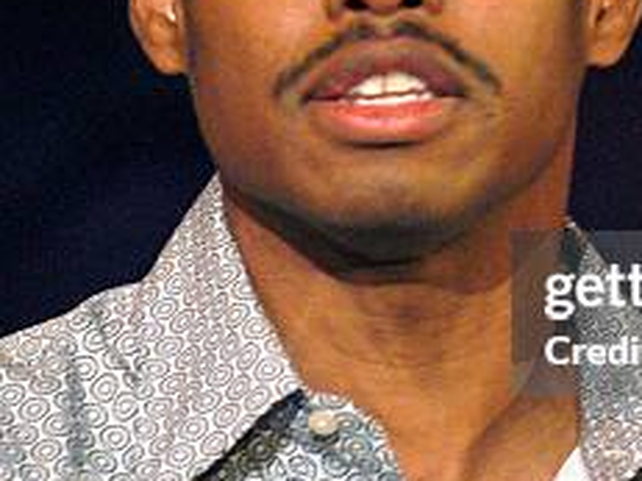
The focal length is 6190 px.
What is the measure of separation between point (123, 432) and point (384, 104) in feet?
1.15

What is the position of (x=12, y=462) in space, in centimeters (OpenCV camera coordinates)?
(-25, 18, 508)

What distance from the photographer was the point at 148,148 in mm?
5926

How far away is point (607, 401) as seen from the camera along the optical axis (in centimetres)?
545

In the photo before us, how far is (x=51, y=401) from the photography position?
203 inches

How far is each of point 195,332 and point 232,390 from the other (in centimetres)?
11

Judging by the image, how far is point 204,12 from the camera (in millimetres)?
5271

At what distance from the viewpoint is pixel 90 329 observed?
528 centimetres

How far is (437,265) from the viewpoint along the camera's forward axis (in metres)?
5.30

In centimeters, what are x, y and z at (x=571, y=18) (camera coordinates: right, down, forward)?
(21, -19, 531)

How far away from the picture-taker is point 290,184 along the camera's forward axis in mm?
5157

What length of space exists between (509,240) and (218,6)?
1.16 ft

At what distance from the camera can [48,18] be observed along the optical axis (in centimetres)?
592

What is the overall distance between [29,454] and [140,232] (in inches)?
33.7

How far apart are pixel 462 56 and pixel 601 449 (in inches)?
17.0

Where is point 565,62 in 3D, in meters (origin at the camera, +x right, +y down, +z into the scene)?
(0.21, -0.15, 5.27)

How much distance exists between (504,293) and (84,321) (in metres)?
0.38

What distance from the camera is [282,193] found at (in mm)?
5176
